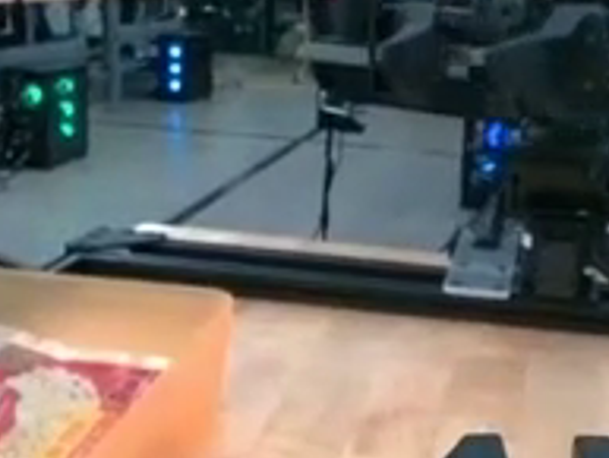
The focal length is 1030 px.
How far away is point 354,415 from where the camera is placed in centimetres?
58.0

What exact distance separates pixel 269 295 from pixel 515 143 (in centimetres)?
21.5

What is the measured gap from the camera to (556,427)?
569mm

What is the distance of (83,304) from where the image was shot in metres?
0.59

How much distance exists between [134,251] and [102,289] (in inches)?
9.68

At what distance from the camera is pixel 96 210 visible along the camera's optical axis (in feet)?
13.54

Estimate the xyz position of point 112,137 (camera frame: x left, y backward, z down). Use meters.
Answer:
(0.971, -5.506, -0.463)

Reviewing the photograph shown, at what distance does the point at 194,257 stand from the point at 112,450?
0.42 metres

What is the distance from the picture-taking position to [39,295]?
60.2 cm

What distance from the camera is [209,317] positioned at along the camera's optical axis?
0.59 meters

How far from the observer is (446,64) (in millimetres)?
586

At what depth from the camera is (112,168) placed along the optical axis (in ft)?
15.88

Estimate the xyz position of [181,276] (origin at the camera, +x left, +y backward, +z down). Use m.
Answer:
(0.090, -0.792, 0.037)

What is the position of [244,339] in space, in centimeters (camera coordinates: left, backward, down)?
(3.8, -69.6, 7.5)

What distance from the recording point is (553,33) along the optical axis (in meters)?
0.53
